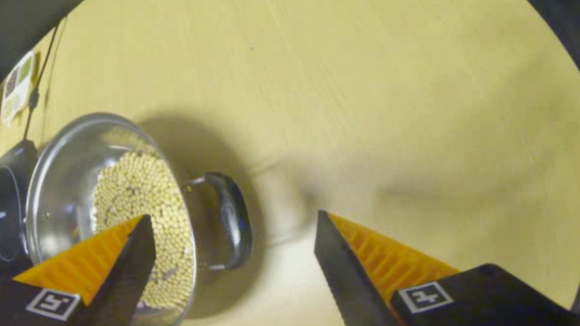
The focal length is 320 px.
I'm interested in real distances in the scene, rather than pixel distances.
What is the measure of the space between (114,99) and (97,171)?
114mm

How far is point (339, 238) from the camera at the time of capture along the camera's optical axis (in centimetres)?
13.3

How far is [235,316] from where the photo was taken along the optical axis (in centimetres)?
26.1

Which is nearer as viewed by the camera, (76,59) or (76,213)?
(76,213)

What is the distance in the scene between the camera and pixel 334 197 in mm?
244

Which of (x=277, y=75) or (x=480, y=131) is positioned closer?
(x=480, y=131)

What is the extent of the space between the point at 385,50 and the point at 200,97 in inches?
7.38

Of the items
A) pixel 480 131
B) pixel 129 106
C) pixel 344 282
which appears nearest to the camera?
pixel 344 282

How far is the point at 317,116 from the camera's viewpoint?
0.838ft

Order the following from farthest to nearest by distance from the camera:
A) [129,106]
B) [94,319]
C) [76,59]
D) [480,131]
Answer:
[76,59]
[129,106]
[480,131]
[94,319]

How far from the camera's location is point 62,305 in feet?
0.207

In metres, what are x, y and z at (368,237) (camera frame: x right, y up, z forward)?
(0.035, -0.038, 0.132)

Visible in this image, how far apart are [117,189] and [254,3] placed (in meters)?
0.284

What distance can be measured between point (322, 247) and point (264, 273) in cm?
12.8

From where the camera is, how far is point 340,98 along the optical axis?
0.820ft

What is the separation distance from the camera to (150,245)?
142 mm

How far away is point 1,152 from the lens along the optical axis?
50.0cm

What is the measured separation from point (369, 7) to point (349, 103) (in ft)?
0.344

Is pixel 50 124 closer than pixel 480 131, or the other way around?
pixel 480 131

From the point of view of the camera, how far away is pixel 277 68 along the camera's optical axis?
274 millimetres

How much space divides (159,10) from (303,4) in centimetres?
21.7

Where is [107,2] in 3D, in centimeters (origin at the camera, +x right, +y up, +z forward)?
(-31.6, 31.0, 41.0)

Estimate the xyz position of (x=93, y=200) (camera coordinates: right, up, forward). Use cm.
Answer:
(-23.6, -6.4, 33.2)
